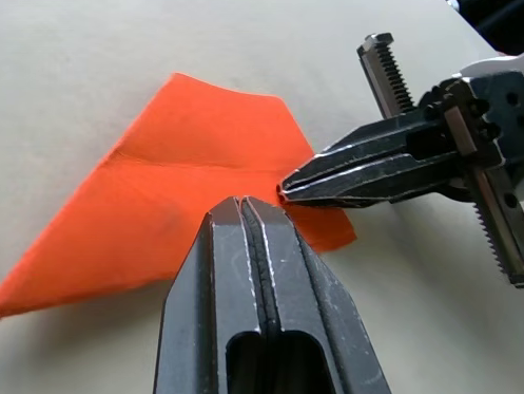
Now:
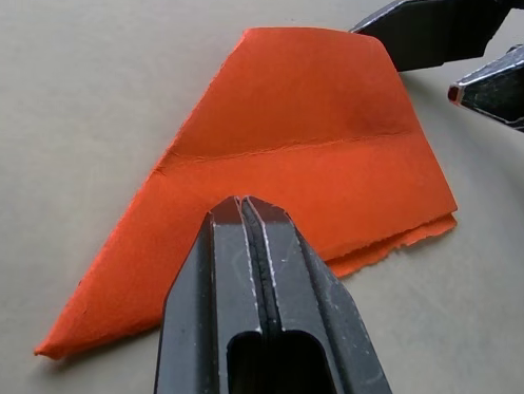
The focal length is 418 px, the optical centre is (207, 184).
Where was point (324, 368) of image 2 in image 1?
on the gripper
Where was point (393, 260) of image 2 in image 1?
hidden
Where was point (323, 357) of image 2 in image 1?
on the gripper
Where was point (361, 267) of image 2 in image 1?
hidden
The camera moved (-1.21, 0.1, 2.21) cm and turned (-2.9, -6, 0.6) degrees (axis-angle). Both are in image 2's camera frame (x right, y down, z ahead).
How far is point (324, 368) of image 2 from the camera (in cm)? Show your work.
In image 1: it moves with the camera, so can't triangulate
Depth ≈ 5.7 cm
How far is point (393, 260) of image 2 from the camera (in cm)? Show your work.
In image 1: hidden, so can't triangulate
Depth ≈ 12.7 cm
